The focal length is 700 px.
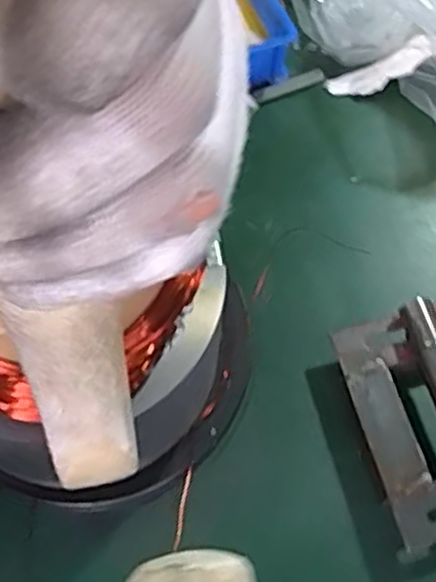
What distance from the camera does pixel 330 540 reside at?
0.44 metres

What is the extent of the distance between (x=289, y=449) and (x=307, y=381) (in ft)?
0.15

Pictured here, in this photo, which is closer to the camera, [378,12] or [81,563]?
[81,563]

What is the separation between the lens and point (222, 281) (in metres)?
0.36

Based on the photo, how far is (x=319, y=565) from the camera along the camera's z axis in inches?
17.23

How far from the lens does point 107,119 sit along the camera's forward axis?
3.79 inches

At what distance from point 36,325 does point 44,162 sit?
8.0 cm

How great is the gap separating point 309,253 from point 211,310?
7.51 inches

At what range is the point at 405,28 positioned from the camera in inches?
22.97

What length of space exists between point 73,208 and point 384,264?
44.2cm

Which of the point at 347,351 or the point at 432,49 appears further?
the point at 432,49

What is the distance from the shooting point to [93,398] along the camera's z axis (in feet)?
0.72

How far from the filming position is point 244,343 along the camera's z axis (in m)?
0.48

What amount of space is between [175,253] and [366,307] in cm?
39.2

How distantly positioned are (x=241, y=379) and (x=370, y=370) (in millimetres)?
84

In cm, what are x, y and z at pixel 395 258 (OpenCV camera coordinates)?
(13.4, -2.5, 52.4)

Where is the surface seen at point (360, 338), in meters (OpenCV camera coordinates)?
(0.094, 0.030, 0.464)

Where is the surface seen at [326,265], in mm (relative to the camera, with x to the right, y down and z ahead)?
(81, -20, 521)

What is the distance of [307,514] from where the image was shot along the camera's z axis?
44.9 centimetres

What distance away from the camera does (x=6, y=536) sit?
0.44 meters
